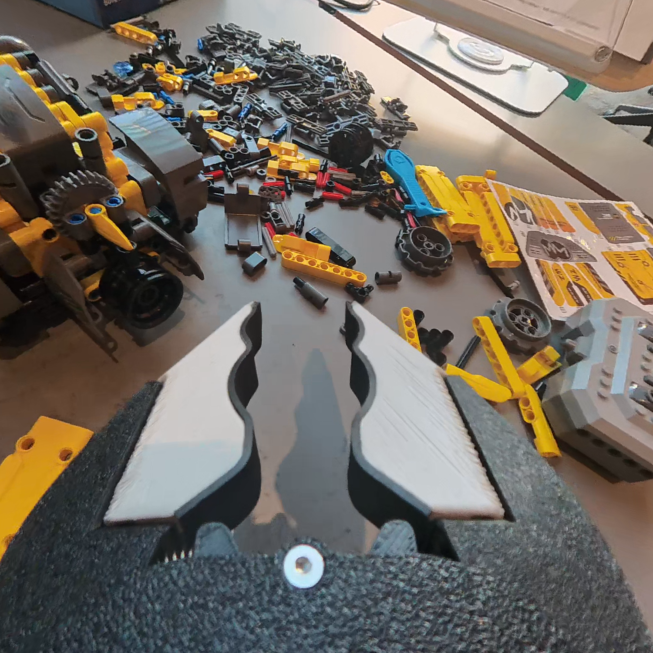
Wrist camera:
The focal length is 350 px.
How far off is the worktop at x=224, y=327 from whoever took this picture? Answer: 0.116 metres
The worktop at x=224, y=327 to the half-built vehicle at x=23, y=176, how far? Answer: 0.103 metres
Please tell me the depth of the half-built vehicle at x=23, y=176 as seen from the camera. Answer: 0.132 metres
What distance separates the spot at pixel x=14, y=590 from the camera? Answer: 0.047 metres
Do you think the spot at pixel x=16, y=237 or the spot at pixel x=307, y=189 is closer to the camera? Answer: The spot at pixel x=16, y=237
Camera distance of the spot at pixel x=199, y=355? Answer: 0.101 metres
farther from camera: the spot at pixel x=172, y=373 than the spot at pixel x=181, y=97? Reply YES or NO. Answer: NO
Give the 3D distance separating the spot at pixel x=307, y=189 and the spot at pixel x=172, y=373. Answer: 0.213 metres
